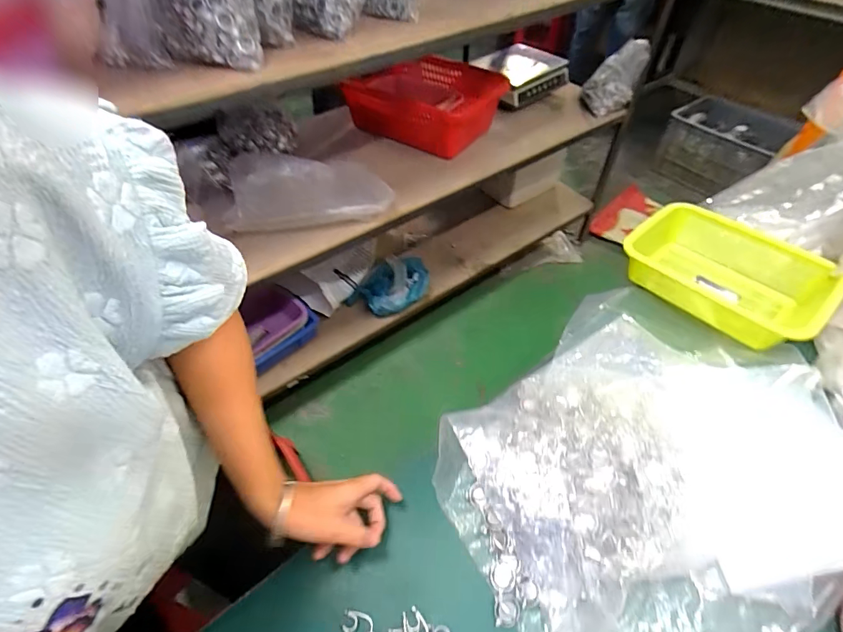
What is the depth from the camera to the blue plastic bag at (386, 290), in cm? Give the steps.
Edges: (345, 304), (421, 259)
True span across the line of sight ≈ 28.5 cm
Span in the image = √((421 - 345)² + (304 - 259)²) = 88 px
Focal length ≈ 410 px
Depth = focal length · true span / span in the image = 410 · 28.5 / 88 = 132.8 cm
